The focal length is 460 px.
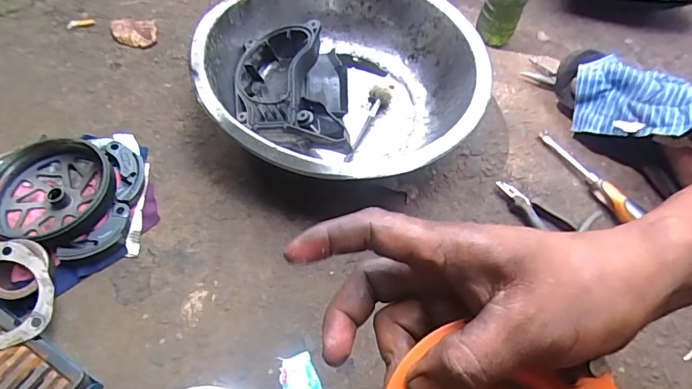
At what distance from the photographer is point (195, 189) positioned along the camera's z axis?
56.8 centimetres

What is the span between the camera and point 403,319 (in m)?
0.231

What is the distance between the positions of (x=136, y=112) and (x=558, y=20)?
0.716 metres

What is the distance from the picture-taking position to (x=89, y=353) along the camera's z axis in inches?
17.81

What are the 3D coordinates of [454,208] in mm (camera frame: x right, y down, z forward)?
(137, 18, 586)

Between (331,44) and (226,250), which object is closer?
(226,250)

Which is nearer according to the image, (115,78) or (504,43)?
(115,78)

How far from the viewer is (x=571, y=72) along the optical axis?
0.661m

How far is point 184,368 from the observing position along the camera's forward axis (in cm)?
45.2

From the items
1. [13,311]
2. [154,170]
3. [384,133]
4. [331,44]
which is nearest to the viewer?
[13,311]

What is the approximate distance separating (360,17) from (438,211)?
13.05 inches

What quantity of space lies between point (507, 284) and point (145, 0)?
0.799m

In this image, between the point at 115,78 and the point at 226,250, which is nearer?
the point at 226,250

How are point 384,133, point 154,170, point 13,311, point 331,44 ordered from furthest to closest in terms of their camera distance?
point 331,44, point 384,133, point 154,170, point 13,311

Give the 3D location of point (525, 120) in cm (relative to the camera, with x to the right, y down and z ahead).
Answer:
(26.2, -10.8, 68.2)

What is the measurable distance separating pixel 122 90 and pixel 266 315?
398mm

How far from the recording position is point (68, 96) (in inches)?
25.34

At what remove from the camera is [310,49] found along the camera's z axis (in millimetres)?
611

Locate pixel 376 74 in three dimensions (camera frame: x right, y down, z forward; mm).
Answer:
(45, -180, 704)

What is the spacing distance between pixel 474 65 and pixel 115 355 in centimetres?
52.7

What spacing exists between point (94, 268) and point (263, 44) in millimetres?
362

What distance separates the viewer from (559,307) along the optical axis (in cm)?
17.8

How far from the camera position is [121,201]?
523mm
